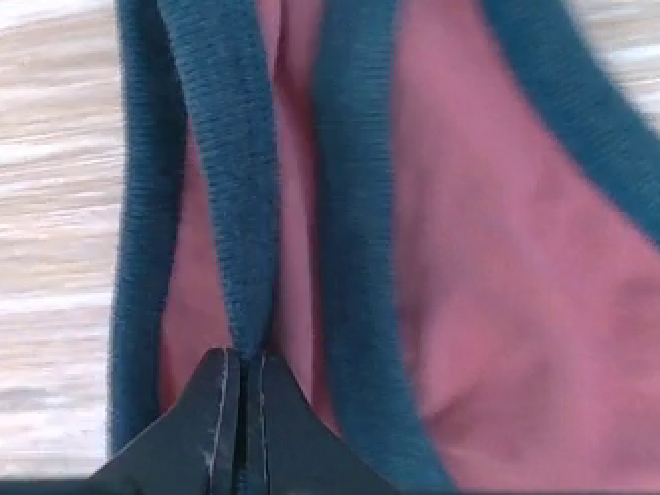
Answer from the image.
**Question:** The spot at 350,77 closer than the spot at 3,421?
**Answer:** Yes.

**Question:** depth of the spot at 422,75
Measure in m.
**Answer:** 0.152 metres.

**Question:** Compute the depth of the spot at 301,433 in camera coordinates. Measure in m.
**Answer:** 0.100 metres.

